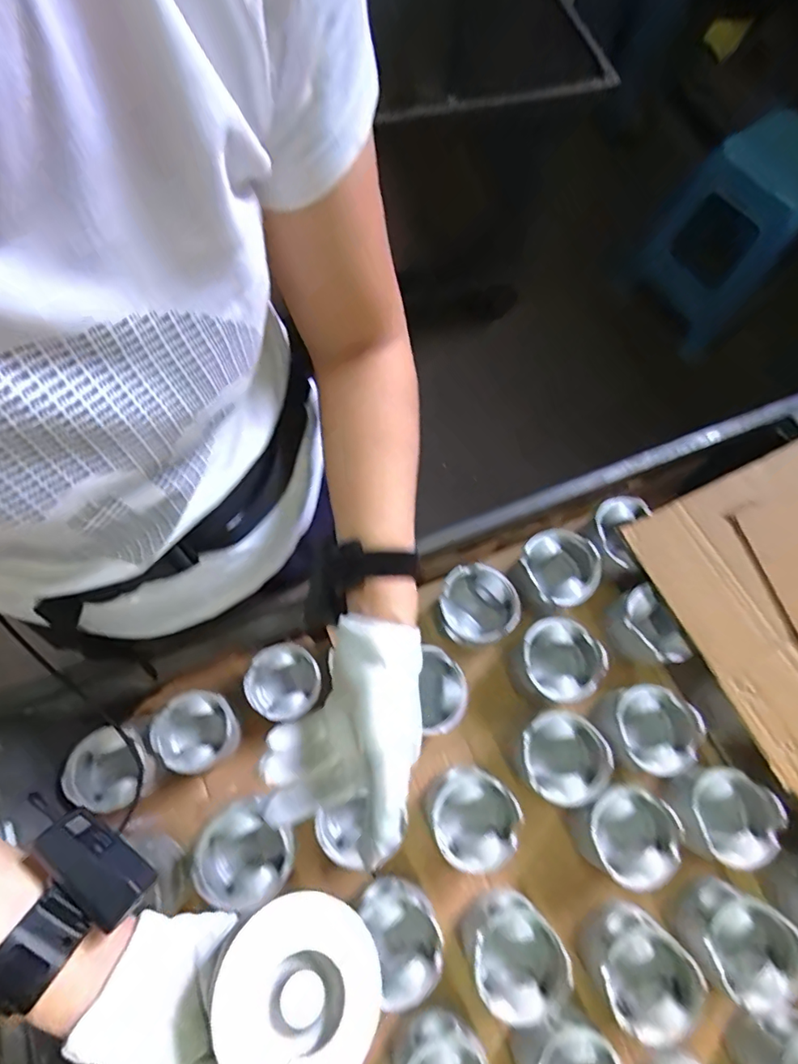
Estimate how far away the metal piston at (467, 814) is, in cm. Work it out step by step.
Edge pixels: (473, 766), (473, 875)
Actual span ≈ 12.1 cm
Apparent span = 875 − 766 = 109 px
Focal length ≈ 520 px
Depth = focal length × actual span ÷ apparent span = 520 × 12.1 ÷ 109 = 57.7 cm
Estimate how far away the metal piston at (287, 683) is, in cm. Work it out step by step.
Edge pixels: (282, 643), (282, 724)
Actual span ≈ 10.8 cm
Apparent span = 724 − 643 = 81 px
Depth = focal length × actual span ÷ apparent span = 520 × 10.8 ÷ 81 = 69.3 cm
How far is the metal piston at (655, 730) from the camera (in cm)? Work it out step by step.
Edge pixels: (604, 696), (696, 761)
Actual span ≈ 13.5 cm
Apparent span = √((696 − 604)² + (761 − 696)²) = 113 px
Depth = focal length × actual span ÷ apparent span = 520 × 13.5 ÷ 113 = 62.1 cm
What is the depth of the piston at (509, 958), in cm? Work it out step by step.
Edge pixels: (482, 895), (545, 1020)
Actual span ≈ 14.6 cm
Apparent span = √((545 − 482)² + (1020 − 895)²) = 140 px
Depth = focal length × actual span ÷ apparent span = 520 × 14.6 ÷ 140 = 54.2 cm
